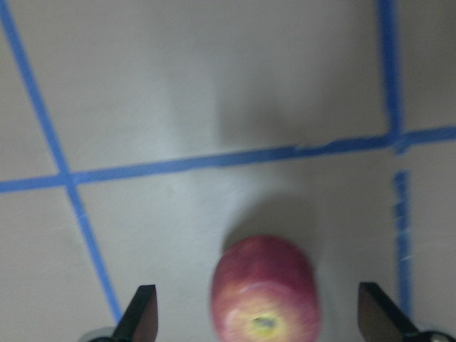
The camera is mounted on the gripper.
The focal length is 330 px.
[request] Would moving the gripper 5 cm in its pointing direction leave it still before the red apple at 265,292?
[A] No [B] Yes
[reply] [A] No
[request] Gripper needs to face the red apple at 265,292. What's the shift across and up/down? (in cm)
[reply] Right: 0.8 cm / down: 1.8 cm.
